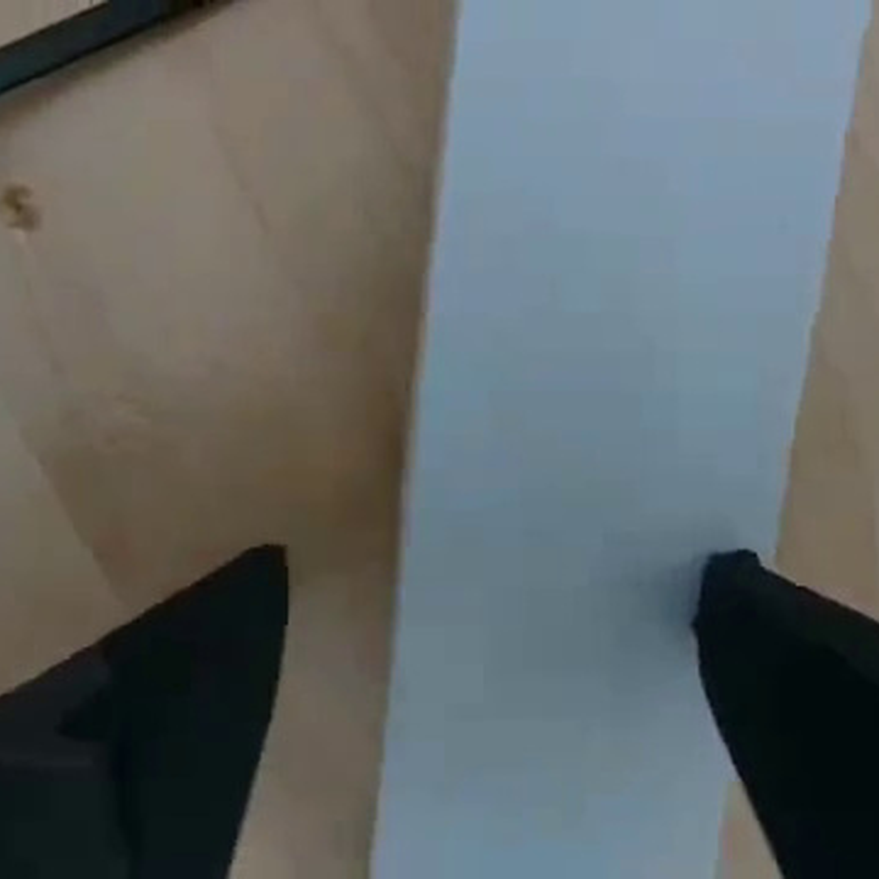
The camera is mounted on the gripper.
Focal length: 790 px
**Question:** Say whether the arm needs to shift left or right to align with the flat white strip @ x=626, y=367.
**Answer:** right

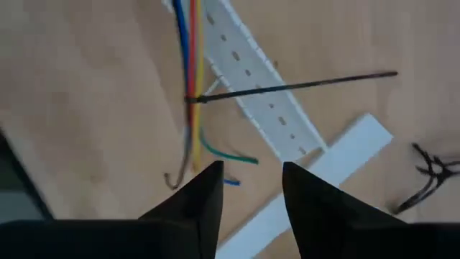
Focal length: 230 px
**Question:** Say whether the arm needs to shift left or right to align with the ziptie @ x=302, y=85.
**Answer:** right

